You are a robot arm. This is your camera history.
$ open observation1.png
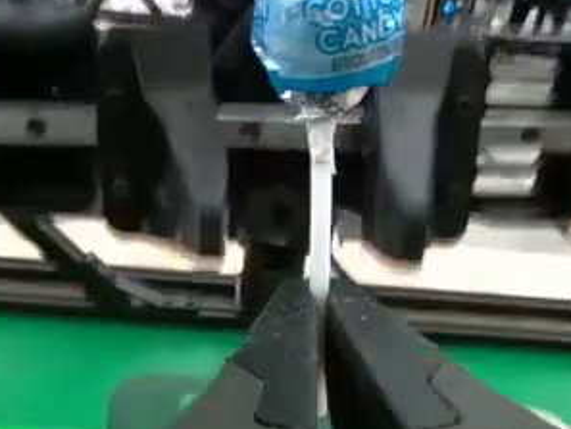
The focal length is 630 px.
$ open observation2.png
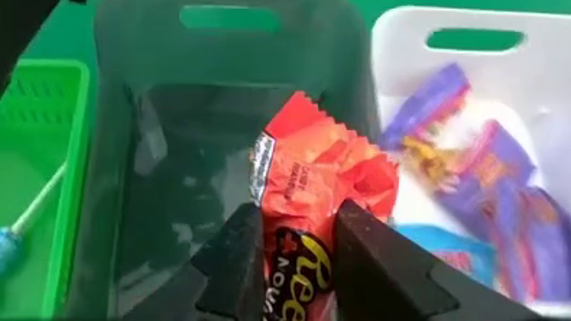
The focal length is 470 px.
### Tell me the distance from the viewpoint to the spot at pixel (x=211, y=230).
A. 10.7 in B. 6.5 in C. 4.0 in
A

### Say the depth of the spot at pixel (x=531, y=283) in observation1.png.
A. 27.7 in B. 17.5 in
A

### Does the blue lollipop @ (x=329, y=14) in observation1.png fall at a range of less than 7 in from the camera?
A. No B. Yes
B

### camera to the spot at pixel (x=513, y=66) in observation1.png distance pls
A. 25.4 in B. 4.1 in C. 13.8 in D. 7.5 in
D

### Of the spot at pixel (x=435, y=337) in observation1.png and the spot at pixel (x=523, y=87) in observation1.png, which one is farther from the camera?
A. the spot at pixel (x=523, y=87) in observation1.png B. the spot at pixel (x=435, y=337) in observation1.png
B

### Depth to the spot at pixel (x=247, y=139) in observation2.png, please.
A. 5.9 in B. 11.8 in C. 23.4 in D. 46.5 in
B

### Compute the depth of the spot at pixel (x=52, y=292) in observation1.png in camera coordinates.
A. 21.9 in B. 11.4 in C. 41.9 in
A

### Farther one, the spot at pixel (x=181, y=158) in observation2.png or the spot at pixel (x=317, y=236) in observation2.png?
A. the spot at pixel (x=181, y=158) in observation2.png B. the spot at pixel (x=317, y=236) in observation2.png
A

